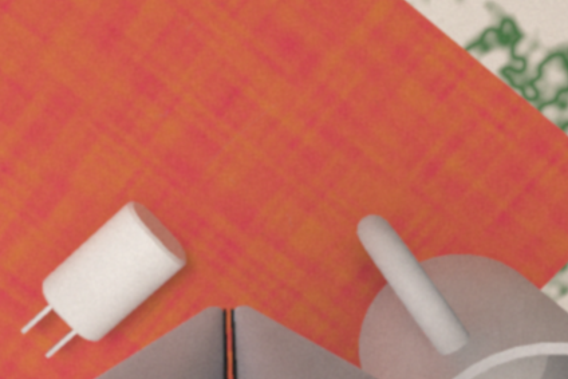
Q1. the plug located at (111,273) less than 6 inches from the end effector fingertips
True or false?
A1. True

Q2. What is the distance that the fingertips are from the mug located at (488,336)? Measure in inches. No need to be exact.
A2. 4

